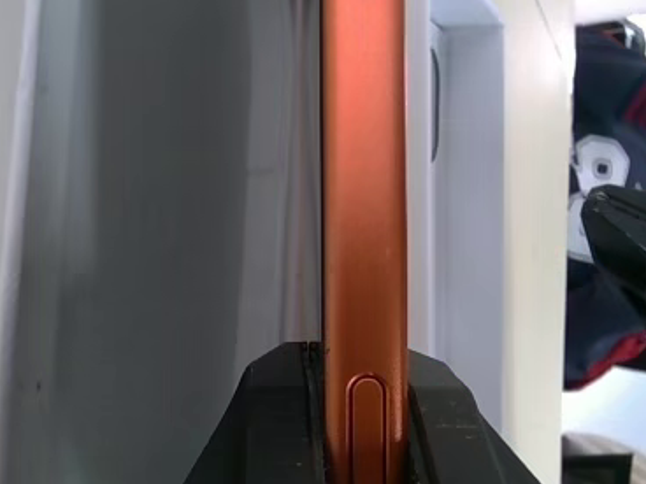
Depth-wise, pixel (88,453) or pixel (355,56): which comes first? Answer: Pixel (355,56)
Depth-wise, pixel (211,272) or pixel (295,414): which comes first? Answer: Pixel (295,414)
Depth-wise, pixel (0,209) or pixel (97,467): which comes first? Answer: Pixel (0,209)
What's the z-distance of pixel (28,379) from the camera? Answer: 0.080 m
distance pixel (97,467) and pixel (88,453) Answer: 0.003 m
